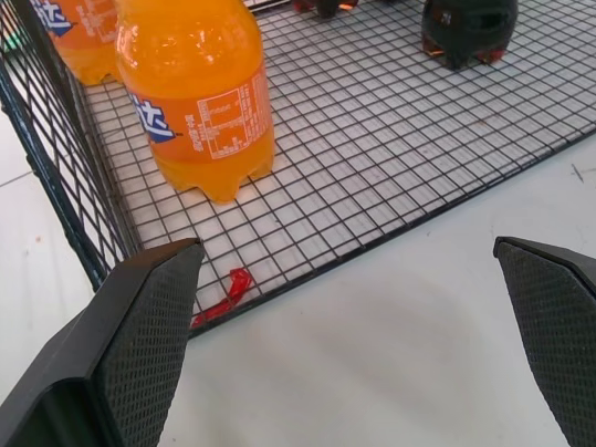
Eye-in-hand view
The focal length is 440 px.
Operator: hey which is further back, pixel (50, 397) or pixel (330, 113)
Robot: Pixel (330, 113).
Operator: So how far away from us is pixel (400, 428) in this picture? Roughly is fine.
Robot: 15 cm.
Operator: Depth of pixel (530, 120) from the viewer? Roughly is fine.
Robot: 25 cm.
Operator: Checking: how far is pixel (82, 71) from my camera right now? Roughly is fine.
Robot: 30 cm.
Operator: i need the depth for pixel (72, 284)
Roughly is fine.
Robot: 20 cm.
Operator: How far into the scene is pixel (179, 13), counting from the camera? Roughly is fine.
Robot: 16 cm.
